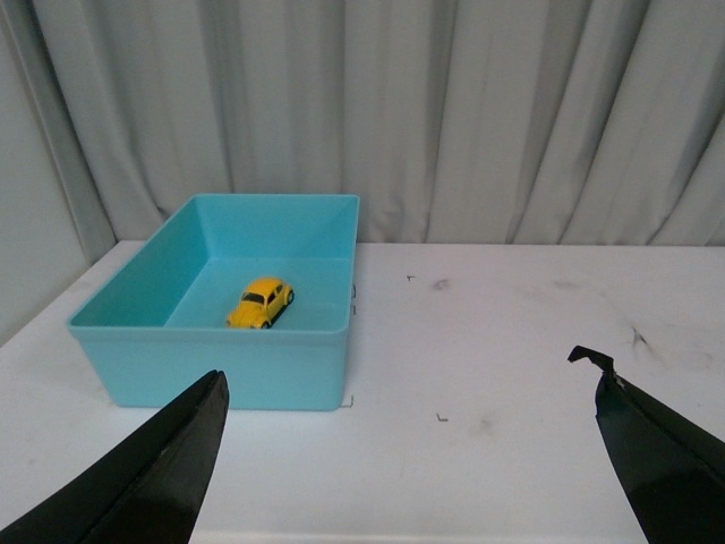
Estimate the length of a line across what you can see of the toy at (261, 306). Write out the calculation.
Real size ≈ 4.9 cm
Edges: (243, 295), (278, 318)
Size in pixels = √((278 - 243)² + (318 - 295)²) = 42 px
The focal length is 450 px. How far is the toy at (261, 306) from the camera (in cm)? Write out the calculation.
Depth = focal length × real size / size in pixels = 450 × 4.9 / 42 = 52.5 cm
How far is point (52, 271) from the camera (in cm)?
58.9
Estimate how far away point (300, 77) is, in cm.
56.2
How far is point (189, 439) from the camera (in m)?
0.081
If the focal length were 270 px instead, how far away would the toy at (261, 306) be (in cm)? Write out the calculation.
Depth = focal length × real size / size in pixels = 270 × 4.9 / 42 = 31.5 cm
